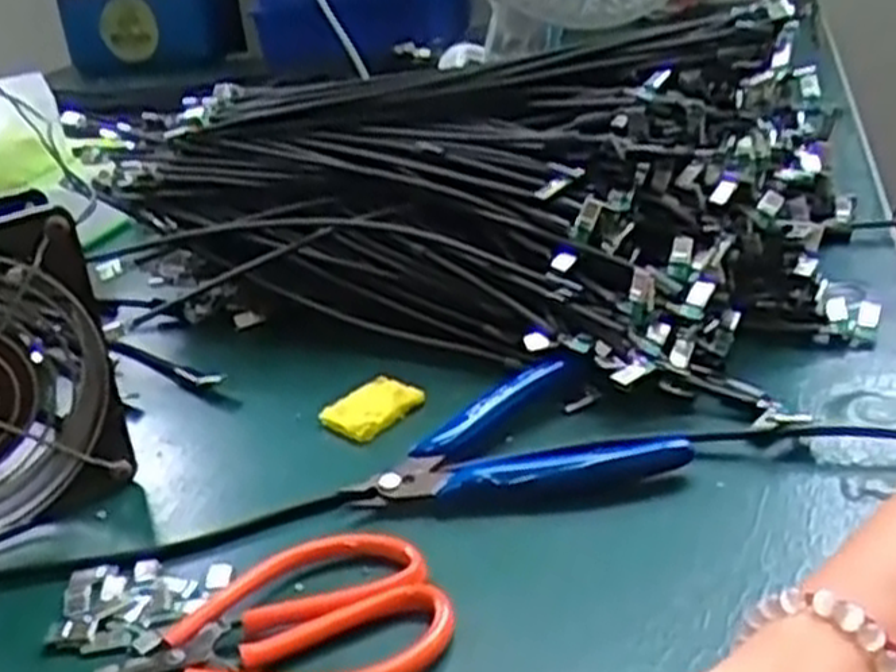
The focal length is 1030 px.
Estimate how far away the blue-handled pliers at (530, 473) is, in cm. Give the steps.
Opposite edges: (344, 491), (683, 436)
True size across the view ≈ 13.3 cm
Apparent size = √((683 - 344)² + (491 - 436)²) = 343 px
Depth = focal length × true size / apparent size = 1030 × 13.3 / 343 = 39.9 cm
